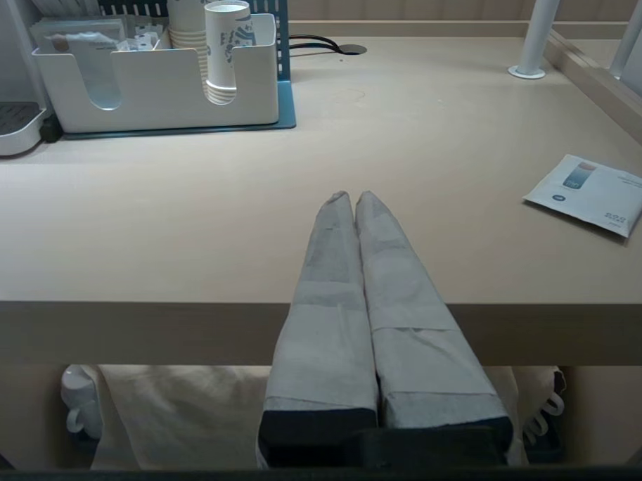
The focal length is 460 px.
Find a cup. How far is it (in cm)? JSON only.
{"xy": [227, 14], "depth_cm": 52.3}
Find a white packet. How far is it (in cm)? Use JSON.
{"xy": [586, 190], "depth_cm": 48.3}
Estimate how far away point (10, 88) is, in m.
0.59
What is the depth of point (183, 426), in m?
0.72
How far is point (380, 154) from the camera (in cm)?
55.2
